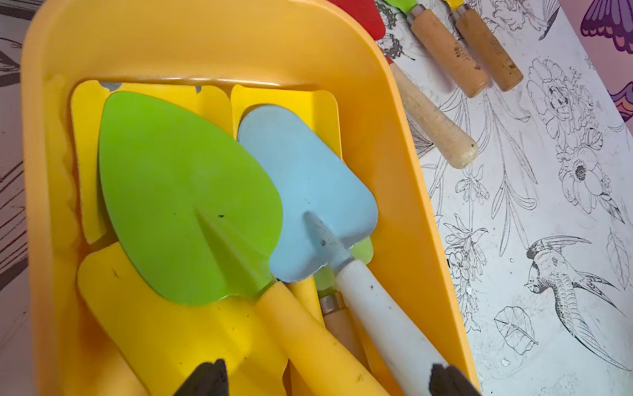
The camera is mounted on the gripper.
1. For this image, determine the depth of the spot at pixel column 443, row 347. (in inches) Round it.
7 inches.
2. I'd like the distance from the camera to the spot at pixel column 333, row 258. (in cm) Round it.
19 centimeters.
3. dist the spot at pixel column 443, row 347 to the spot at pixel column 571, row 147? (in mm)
323 millimeters.
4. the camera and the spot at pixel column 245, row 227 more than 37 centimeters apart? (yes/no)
No.
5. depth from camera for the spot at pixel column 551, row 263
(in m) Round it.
0.33 meters.
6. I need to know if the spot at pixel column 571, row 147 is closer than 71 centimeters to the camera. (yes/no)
Yes.
